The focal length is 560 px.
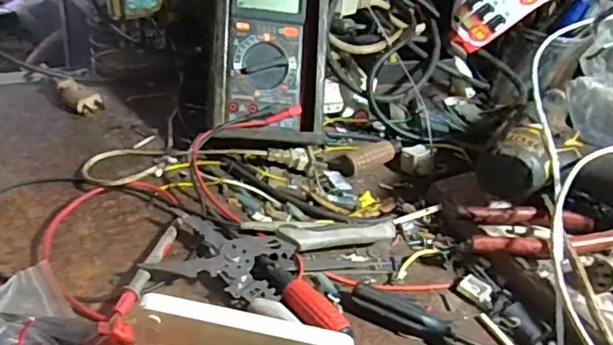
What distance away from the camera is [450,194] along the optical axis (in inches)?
20.07

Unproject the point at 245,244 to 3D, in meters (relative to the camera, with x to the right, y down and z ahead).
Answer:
(-0.048, 0.056, 0.429)

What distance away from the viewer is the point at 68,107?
562mm

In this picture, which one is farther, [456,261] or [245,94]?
[245,94]

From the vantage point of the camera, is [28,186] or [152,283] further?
[28,186]

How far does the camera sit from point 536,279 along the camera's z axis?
0.440 m

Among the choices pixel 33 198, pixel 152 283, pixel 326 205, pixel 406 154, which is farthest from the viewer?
pixel 406 154

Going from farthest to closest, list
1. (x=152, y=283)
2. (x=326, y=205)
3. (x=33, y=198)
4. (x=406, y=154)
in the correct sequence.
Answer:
1. (x=406, y=154)
2. (x=326, y=205)
3. (x=33, y=198)
4. (x=152, y=283)

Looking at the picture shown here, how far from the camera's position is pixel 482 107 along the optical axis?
718 mm

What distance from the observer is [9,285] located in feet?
1.177

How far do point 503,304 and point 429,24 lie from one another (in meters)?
0.370

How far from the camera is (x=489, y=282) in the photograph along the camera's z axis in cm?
45.9

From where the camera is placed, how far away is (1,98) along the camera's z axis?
1.835ft

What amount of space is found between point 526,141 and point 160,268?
306mm

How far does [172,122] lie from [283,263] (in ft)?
0.725

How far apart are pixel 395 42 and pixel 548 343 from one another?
355 millimetres

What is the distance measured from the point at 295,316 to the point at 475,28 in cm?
41.6

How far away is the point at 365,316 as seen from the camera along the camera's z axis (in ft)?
1.323

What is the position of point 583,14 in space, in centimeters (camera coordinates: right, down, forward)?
(28.7, -16.2, 64.5)

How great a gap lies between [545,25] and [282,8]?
0.313m

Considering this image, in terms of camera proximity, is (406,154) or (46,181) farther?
(406,154)

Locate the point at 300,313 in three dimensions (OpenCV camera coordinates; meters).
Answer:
(-0.005, 0.096, 0.375)

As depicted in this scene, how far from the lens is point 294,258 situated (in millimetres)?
436
